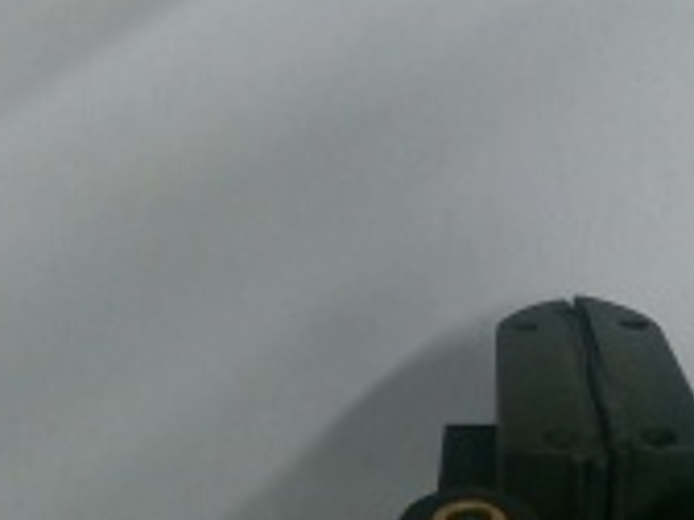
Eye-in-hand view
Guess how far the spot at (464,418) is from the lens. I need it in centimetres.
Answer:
About 10.5 centimetres.
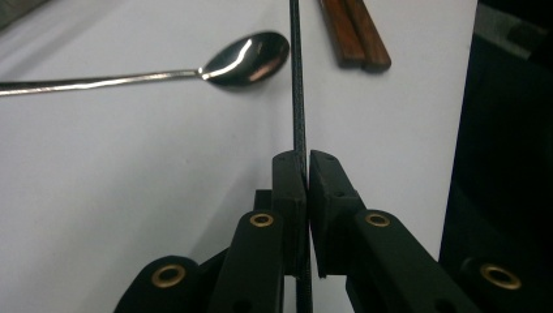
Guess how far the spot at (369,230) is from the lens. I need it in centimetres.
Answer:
About 6.7 centimetres.
